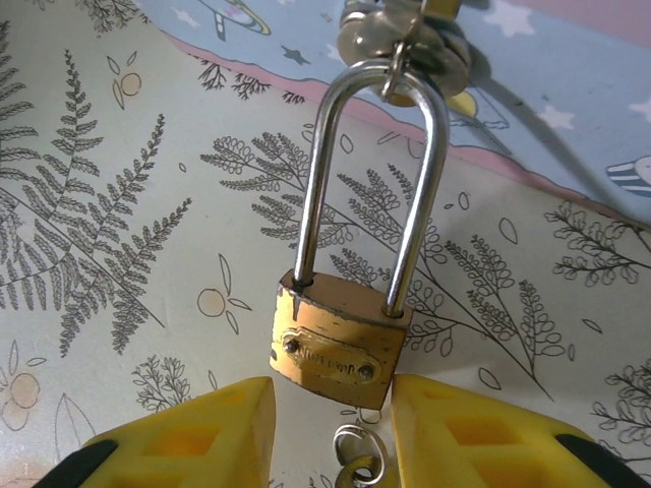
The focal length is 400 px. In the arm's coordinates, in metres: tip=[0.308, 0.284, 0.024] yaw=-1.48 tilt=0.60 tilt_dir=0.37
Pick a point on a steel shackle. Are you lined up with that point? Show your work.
Steel shackle: pixel (421, 203)
Spot straight below the gripper: (333, 394)
Error right in the picture: about 0.021 m
Error up in the picture: about 0.039 m
Picture right, in the arm's axes = (cos(yaw), sin(yaw)) = (cos(-1.48), sin(-1.48)) = (0.091, -0.996)
Picture up, in the arm's axes = (-sin(yaw), cos(yaw)) = (0.996, 0.091)
Move = error right * picture right + error up * picture up = 0.021 * (0.091, -0.996) + 0.039 * (0.996, 0.091) = (0.041, -0.017) m
Target = tip + move = (0.308, 0.284) + (0.041, -0.017) = (0.349, 0.267) m
Distance to move = sqrt(0.041^2 + (-0.017)^2) = 0.044 m
Lined up (within 0.02 m)? 0.044 >= 0.02, so no
